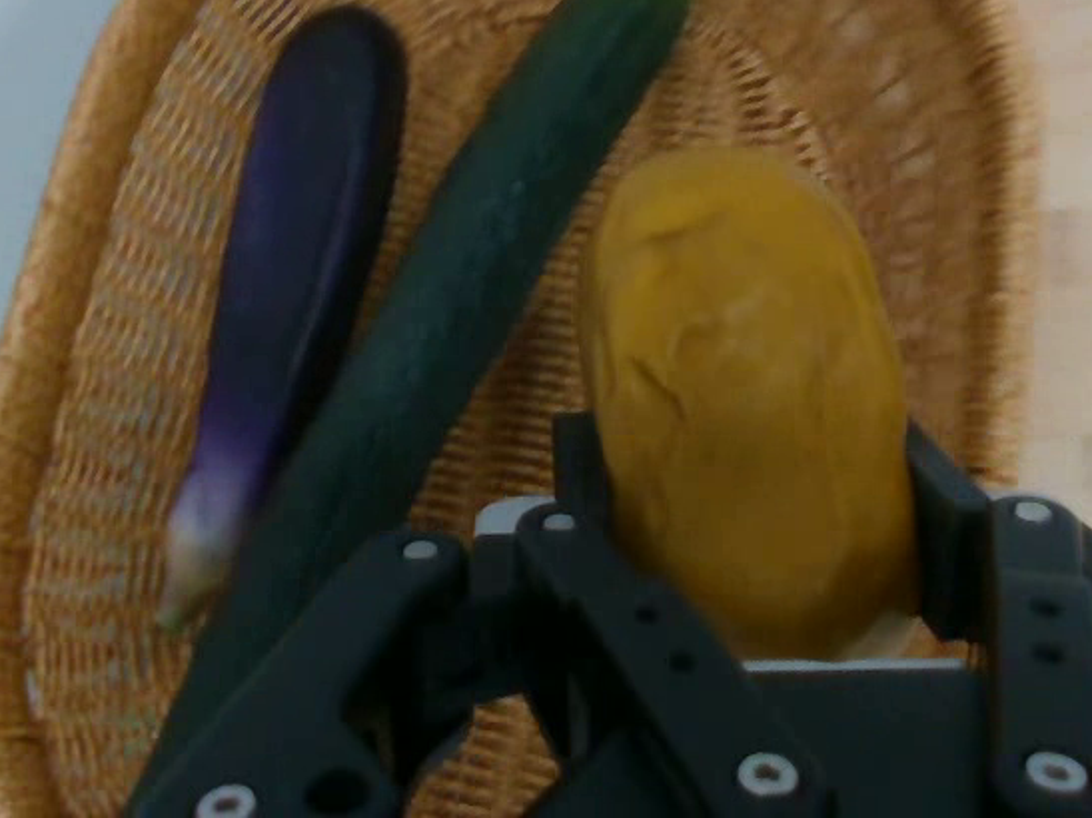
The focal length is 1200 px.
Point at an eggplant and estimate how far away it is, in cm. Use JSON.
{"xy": [290, 260], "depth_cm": 36.7}
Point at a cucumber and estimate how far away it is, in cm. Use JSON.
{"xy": [480, 260], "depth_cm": 34.2}
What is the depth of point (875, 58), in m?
0.357
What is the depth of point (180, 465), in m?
0.373
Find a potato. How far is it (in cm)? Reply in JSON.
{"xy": [749, 390], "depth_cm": 16.0}
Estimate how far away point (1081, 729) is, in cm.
9.9
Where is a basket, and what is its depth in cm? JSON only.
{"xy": [839, 20], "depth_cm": 36.5}
